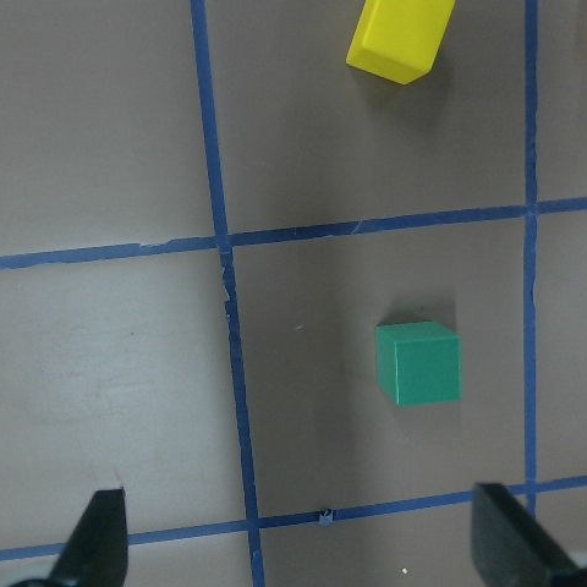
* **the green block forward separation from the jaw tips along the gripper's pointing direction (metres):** 0.246
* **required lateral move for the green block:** right
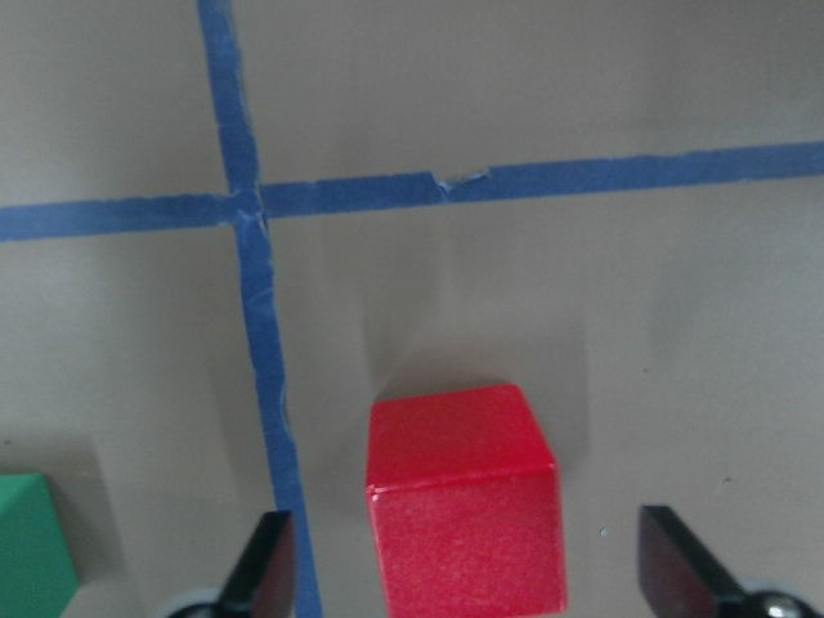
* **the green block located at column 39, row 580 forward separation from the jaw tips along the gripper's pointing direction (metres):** 0.023
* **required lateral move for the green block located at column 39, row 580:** left
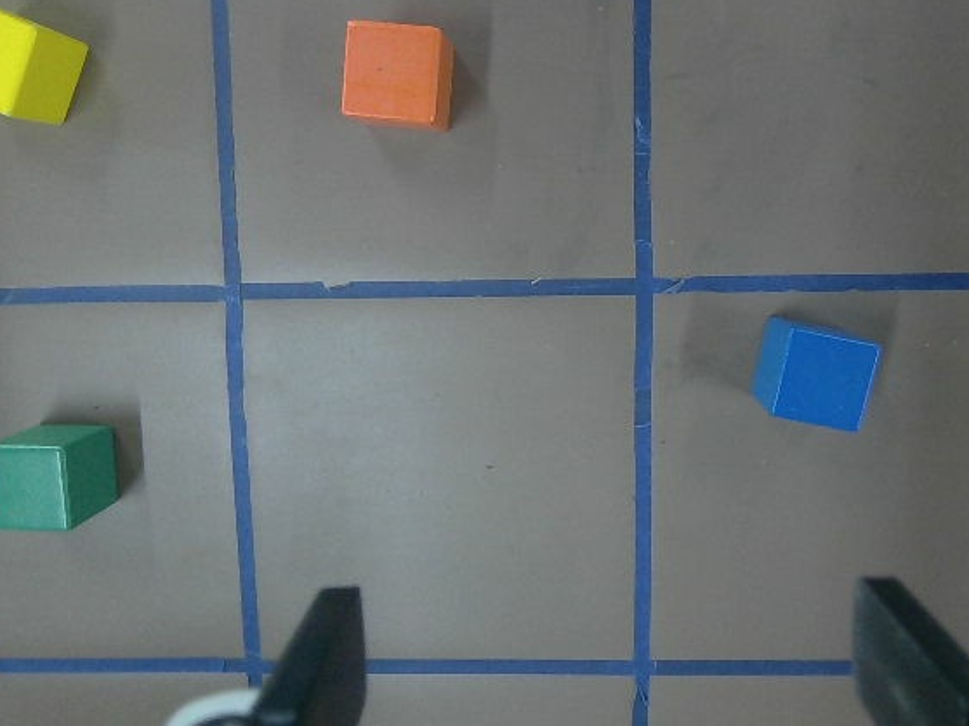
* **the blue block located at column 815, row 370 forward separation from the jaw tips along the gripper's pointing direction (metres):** 0.268
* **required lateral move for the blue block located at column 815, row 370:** right
